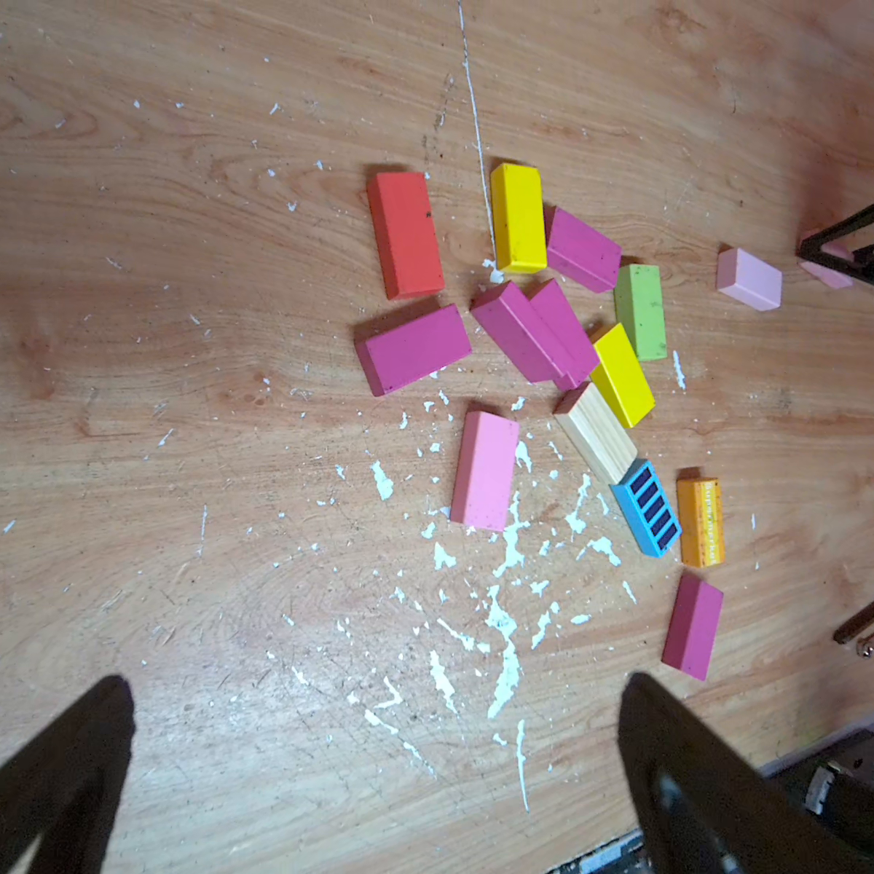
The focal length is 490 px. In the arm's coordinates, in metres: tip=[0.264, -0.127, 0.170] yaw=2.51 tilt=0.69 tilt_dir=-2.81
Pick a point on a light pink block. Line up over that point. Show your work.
Light pink block: at (491, 432)
Going straight down, the gripper lands at: (239, 562)
Offset right in the image ~ 0.135 m
Offset up in the image ~ 0.060 m
Image right, in the arm's axes = (cos(yaw), sin(yaw)) = (cos(2.51), sin(2.51)) = (-0.807, 0.590)
Image up, in the arm's axes = (-sin(yaw), cos(yaw)) = (-0.590, -0.807)
Move = offset right * image right + offset up * image up = 0.135 * (-0.807, 0.590) + 0.060 * (-0.590, -0.807) = (-0.144, 0.031) m
New position = tip + move = (0.264, -0.127) + (-0.144, 0.031) = (0.120, -0.096) m
Distance to move = sqrt((-0.144)**2 + 0.031**2) = 0.147 m
Lined up to begin with (within 0.02 m)? 0.147 >= 0.02, so no
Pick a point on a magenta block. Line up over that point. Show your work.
Magenta block: at (399, 356)
Going straight down, the gripper lands at: (239, 562)
Offset right in the image ~ 0.076 m
Offset up in the image ~ 0.095 m
Image right, in the arm's axes = (cos(yaw), sin(yaw)) = (cos(2.51), sin(2.51)) = (-0.807, 0.590)
Image up, in the arm's axes = (-sin(yaw), cos(yaw)) = (-0.590, -0.807)
Move = offset right * image right + offset up * image up = 0.076 * (-0.807, 0.590) + 0.095 * (-0.590, -0.807) = (-0.117, -0.032) m
New position = tip + move = (0.264, -0.127) + (-0.117, -0.032) = (0.147, -0.159) m
Distance to move = sqrt((-0.117)**2 + (-0.032)**2) = 0.121 m
Lined up to begin with (within 0.02 m)? 0.121 >= 0.02, so no
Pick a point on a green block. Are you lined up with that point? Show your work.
Green block: at (637, 289)
Going straight down, the gripper lands at: (239, 562)
Offset right in the image ~ 0.255 m
Offset up in the image ~ 0.152 m
Image right, in the arm's axes = (cos(yaw), sin(yaw)) = (cos(2.51), sin(2.51)) = (-0.807, 0.590)
Image up, in the arm's axes = (-sin(yaw), cos(yaw)) = (-0.590, -0.807)
Move = offset right * image right + offset up * image up = 0.255 * (-0.807, 0.590) + 0.152 * (-0.590, -0.807) = (-0.295, 0.028) m
New position = tip + move = (0.264, -0.127) + (-0.295, 0.028) = (-0.031, -0.099) m
Distance to move = sqrt((-0.295)**2 + 0.028**2) = 0.296 m
Lined up (within 0.02 m)? 0.296 >= 0.02, so no
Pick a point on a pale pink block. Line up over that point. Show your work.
Pale pink block: at (749, 280)
Going straight down, the gripper lands at: (239, 562)
Offset right in the image ~ 0.380 m
Offset up in the image ~ 0.175 m
Image right, in the arm's axes = (cos(yaw), sin(yaw)) = (cos(2.51), sin(2.51)) = (-0.807, 0.590)
Image up, in the arm's axes = (-sin(yaw), cos(yaw)) = (-0.590, -0.807)
Move = offset right * image right + offset up * image up = 0.380 * (-0.807, 0.590) + 0.175 * (-0.590, -0.807) = (-0.410, 0.083) m
New position = tip + move = (0.264, -0.127) + (-0.410, 0.083) = (-0.146, -0.044) m
Distance to move = sqrt((-0.410)**2 + 0.083**2) = 0.418 m
Lined up to begin with (within 0.02 m)? 0.418 >= 0.02, so no
